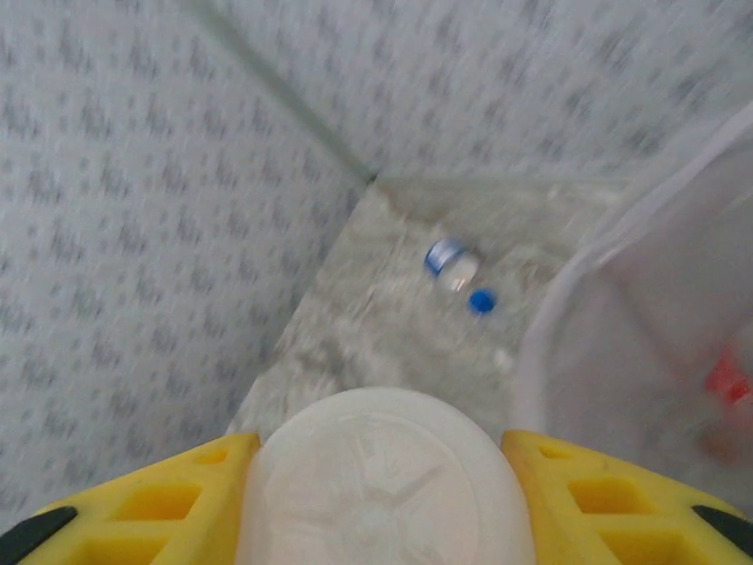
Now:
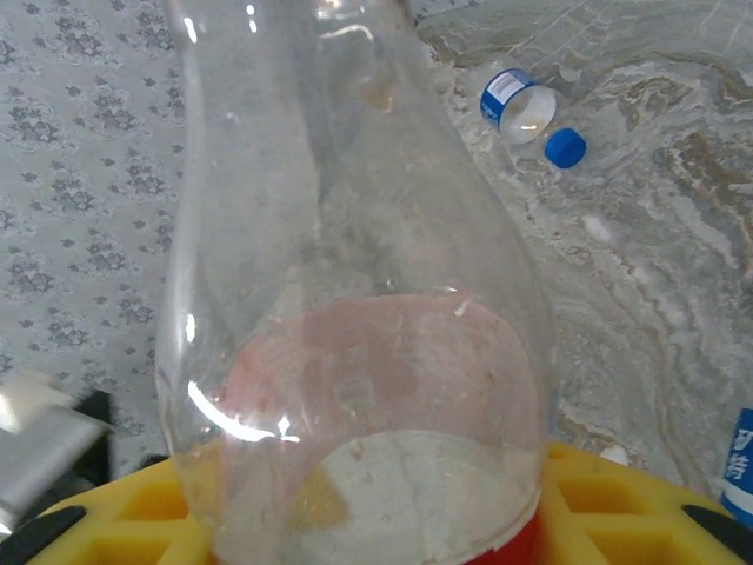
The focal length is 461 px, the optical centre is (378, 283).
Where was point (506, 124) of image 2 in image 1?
[443, 276]
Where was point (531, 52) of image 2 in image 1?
[460, 223]
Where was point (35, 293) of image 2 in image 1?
[39, 388]
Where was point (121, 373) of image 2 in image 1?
[101, 460]
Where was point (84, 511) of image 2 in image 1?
on the gripper
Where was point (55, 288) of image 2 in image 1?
[57, 384]
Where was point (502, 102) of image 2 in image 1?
[441, 263]
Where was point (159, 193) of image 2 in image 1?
[158, 304]
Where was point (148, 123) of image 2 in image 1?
[158, 248]
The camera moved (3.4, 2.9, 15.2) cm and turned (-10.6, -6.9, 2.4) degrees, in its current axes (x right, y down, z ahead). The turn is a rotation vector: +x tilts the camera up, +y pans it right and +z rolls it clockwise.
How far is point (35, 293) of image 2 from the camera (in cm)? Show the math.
Match in image 1: (39, 388)
Lens distortion: small
Corrected for the turn = (39, 388) rotated by (10.6, 6.9, -2.4) degrees = (127, 308)
Parallax in x = 127 - 35 = 92 px
Pixels from centre = 127 - 378 = -251 px
Depth = (focal length * move right - pixels from centre * move ahead) / parallax = (461 * 3.4 - (-251) * 15.2) / 92 = (1567.4 - (-3815.2)) / 92 = 5382.6 / 92 = 58.5 cm
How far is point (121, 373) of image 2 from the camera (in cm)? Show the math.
Match in image 1: (101, 460)
Lens distortion: small
Corrected for the turn = (101, 460) rotated by (10.6, 6.9, -2.4) degrees = (188, 369)
Parallax in x = 188 - 121 = 67 px
Pixels from centre = 188 - 378 = -190 px
Depth = (focal length * move right - pixels from centre * move ahead) / parallax = (461 * 3.4 - (-190) * 15.2) / 67 = (1567.4 - (-2888)) / 67 = 4455.4 / 67 = 66.5 cm
